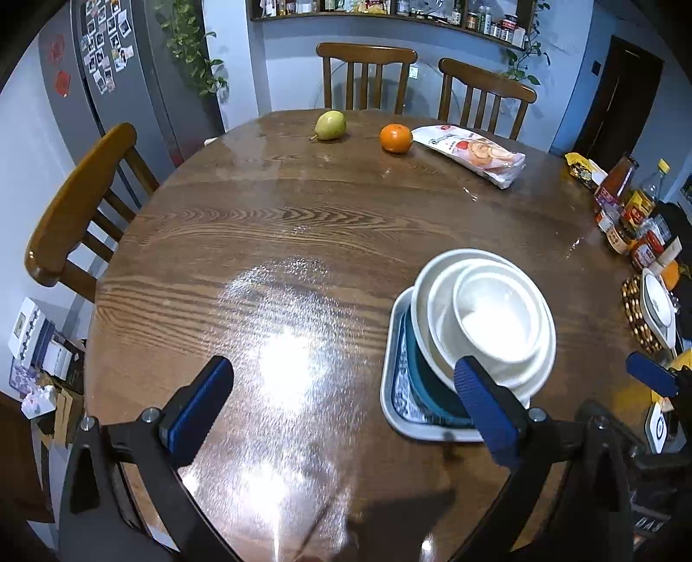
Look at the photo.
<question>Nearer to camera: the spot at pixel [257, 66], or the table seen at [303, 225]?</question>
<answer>table seen at [303, 225]</answer>
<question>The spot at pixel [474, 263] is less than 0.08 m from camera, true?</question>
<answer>no</answer>
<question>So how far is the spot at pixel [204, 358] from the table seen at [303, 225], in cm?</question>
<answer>20.0</answer>
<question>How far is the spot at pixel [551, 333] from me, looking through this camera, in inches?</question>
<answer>7.1</answer>
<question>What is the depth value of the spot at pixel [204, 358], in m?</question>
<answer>0.233</answer>
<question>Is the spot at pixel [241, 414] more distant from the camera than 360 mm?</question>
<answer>no</answer>
